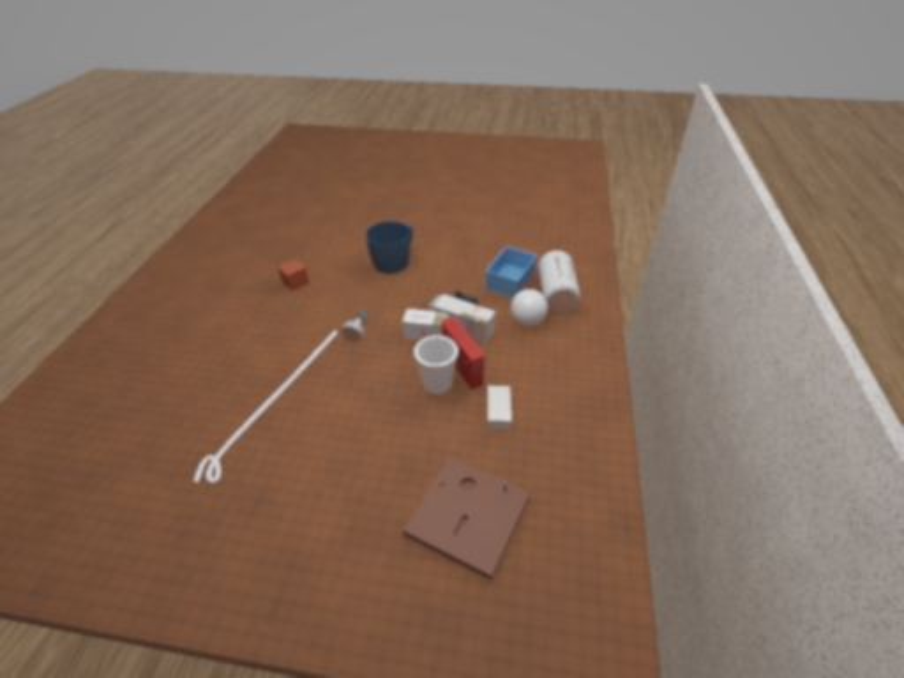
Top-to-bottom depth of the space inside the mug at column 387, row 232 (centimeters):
7.6 cm
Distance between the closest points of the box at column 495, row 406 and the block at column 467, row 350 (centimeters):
2.2 cm
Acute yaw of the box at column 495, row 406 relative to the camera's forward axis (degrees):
3°
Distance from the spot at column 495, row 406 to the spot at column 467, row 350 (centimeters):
9.9 cm
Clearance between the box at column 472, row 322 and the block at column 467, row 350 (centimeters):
3.5 cm
